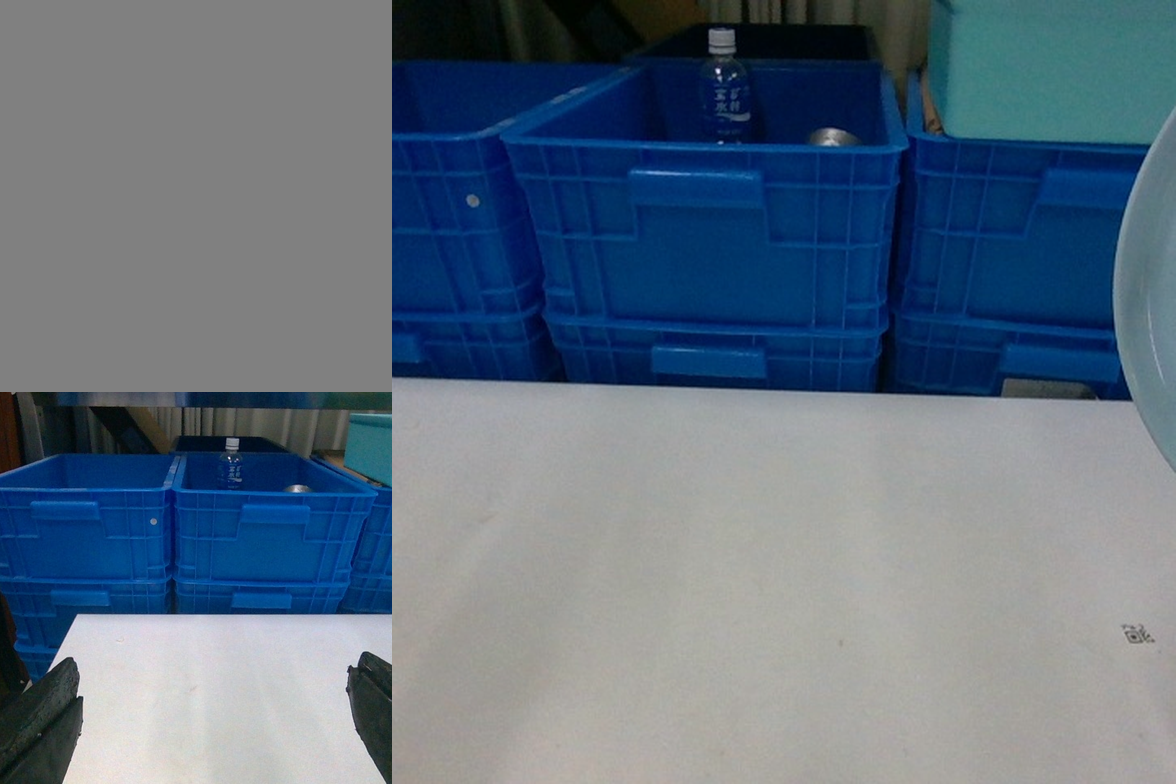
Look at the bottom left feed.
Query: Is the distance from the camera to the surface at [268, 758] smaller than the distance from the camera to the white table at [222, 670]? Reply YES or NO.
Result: YES
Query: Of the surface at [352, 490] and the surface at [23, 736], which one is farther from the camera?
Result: surface at [352, 490]
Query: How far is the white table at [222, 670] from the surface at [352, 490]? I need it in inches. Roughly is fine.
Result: 15
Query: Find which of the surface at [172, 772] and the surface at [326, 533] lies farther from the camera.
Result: surface at [326, 533]
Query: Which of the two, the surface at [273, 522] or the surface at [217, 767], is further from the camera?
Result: surface at [273, 522]
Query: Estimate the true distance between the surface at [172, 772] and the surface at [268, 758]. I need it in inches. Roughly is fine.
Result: 4
